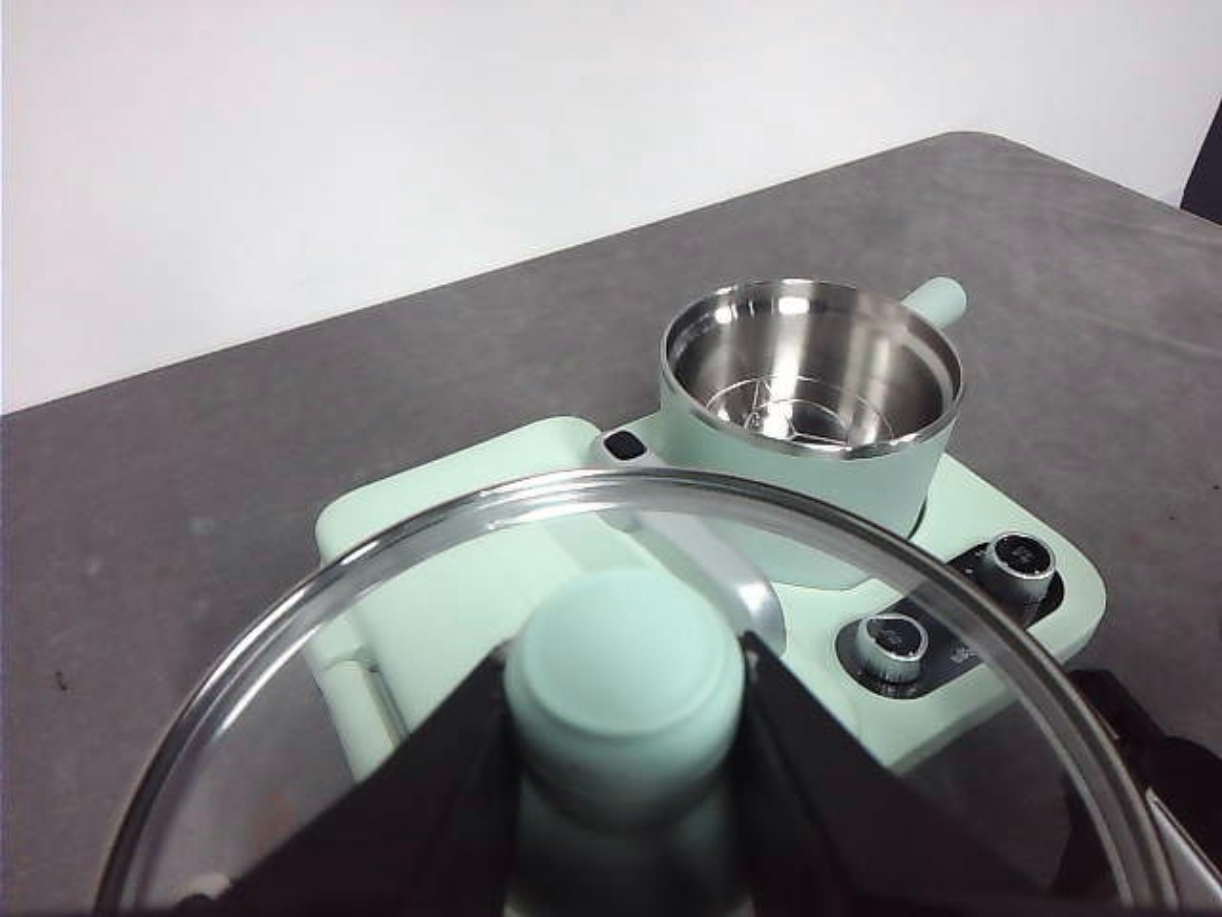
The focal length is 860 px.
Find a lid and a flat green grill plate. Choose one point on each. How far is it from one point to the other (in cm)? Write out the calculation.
Lid: at (631, 507), depth ≈ 20.1 cm
Flat green grill plate: at (478, 610), depth ≈ 27.4 cm
Gap across the image ≈ 6.0 cm
Depth gap = 27.4 − 20.1 = 7.3 cm
Total distance = √(gap across the image² + depth gap²) = √(6.0² + 7.3²) = 9.4 cm
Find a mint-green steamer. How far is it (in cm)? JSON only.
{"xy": [810, 383], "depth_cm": 51.9}
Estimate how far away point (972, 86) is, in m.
1.025
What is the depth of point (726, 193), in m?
0.912
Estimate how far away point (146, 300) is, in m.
0.659
